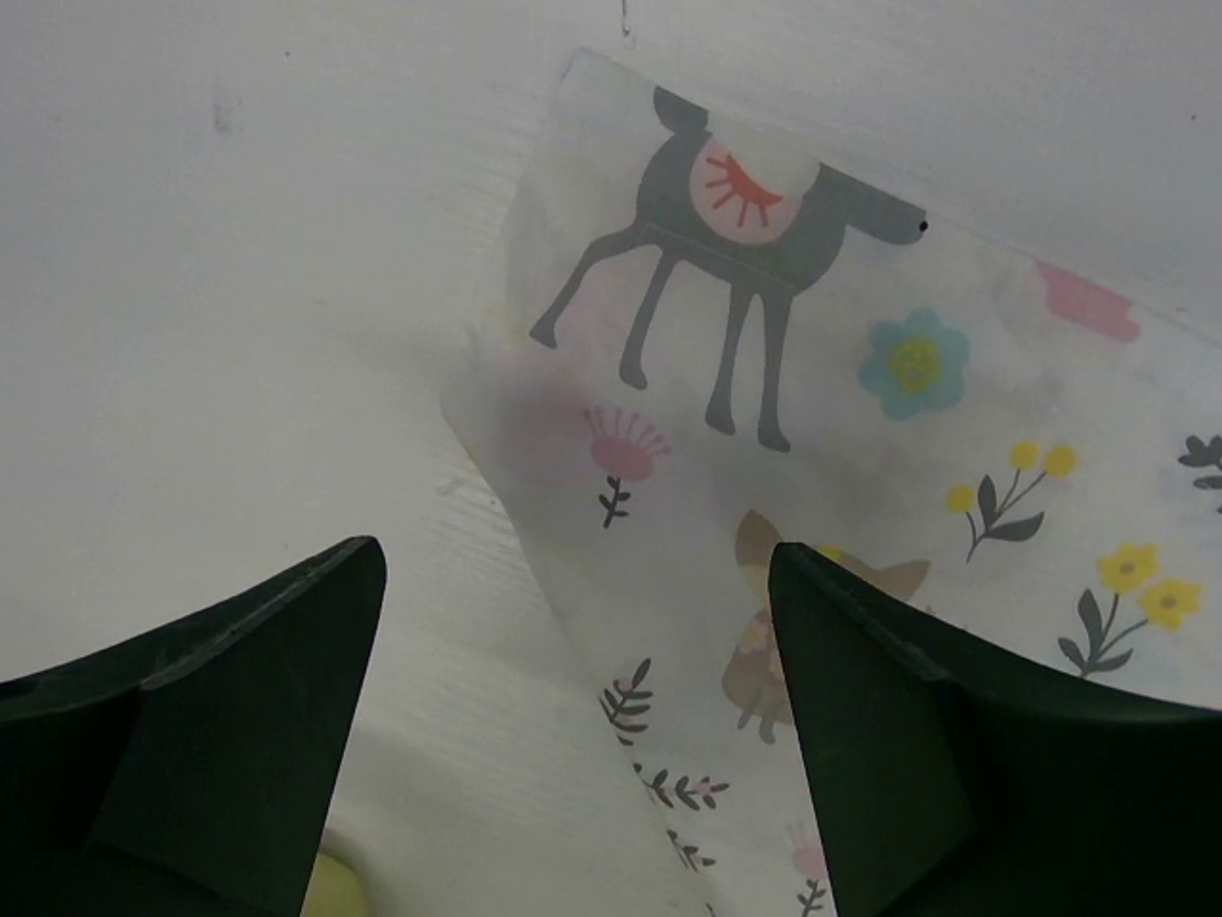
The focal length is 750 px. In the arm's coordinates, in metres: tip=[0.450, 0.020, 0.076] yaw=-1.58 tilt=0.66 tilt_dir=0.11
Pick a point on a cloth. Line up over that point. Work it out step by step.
Cloth: pixel (739, 352)
Spot straight below the gripper: (602, 488)
Error right in the picture ≈ 0.035 m
Error up in the picture ≈ 0.036 m
Picture right, in the arm's axes = (cos(yaw), sin(yaw)) = (cos(-1.58), sin(-1.58)) = (-0.009, -1.000)
Picture up, in the arm's axes = (-sin(yaw), cos(yaw)) = (1.000, -0.009)
Move = error right × picture right + error up × picture up = 0.035 × (-0.009, -1.000) + 0.036 × (1.000, -0.009) = (0.036, -0.035) m
Goal = tip + move = (0.450, 0.020) + (0.036, -0.035) = (0.486, -0.015) m
Distance to move = √(0.036² + (-0.035)²) = 0.050 m
Lined up before moving (within 0.02 m)? 0.050 ≥ 0.02, so no
